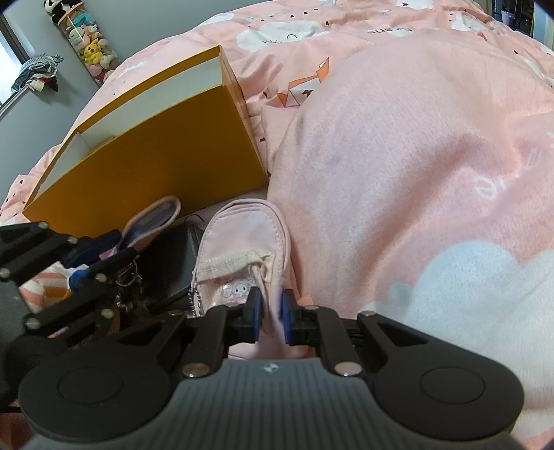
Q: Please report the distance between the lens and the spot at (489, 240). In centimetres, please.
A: Maybe 7.6 centimetres.
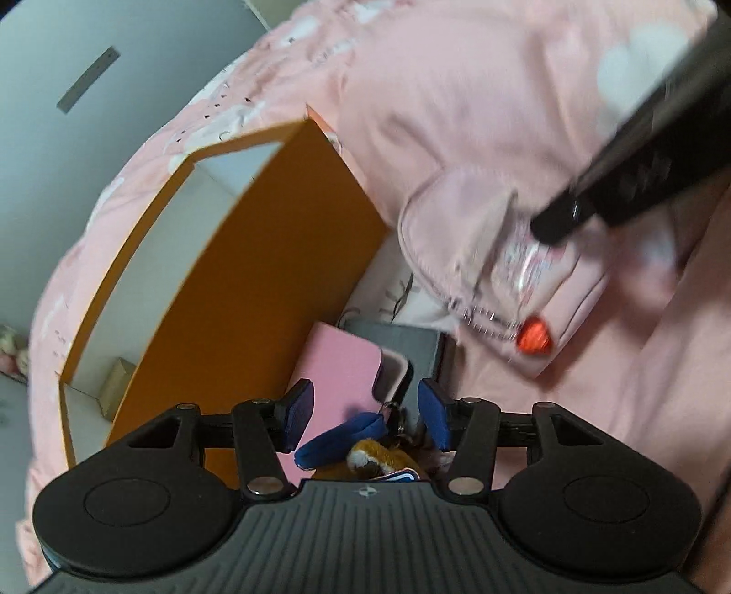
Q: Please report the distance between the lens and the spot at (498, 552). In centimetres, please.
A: Maybe 4.1 centimetres.
